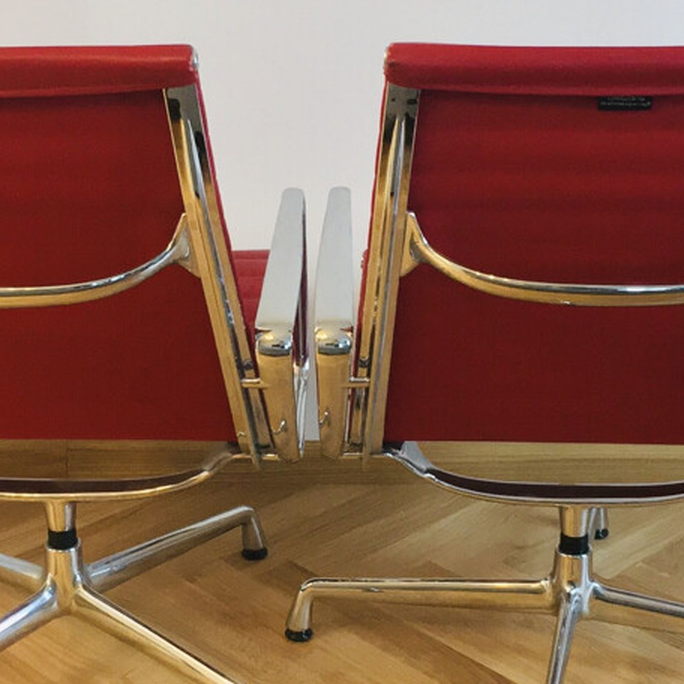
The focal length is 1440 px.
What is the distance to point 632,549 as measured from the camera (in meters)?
2.46

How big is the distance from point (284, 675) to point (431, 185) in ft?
2.79

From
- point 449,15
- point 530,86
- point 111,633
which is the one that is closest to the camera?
point 530,86

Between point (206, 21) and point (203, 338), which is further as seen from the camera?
point (206, 21)

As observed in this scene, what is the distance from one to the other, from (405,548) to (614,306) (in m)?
0.97

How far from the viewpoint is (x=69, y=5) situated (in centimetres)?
242

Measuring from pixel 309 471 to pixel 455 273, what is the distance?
3.87 ft

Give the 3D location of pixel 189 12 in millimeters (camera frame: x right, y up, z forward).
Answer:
(-254, 548, 2431)

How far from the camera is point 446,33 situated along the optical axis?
243 cm

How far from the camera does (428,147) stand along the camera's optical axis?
1532mm

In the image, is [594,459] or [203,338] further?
[594,459]

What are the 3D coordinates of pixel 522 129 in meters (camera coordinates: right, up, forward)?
(0.19, 0.22, 1.51)

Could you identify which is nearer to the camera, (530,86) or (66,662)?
(530,86)

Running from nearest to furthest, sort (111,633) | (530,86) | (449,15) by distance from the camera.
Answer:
(530,86), (111,633), (449,15)

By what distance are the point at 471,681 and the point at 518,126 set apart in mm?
899

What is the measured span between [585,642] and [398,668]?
0.29 m

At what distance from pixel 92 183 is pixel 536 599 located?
36.8 inches

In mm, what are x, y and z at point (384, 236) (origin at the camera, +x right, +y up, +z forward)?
(46, 114, 1574)

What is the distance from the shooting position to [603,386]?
66.2 inches

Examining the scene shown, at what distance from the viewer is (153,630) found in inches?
78.5

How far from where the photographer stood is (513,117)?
1502mm

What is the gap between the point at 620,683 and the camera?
2047mm

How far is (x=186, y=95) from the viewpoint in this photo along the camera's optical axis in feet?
4.84
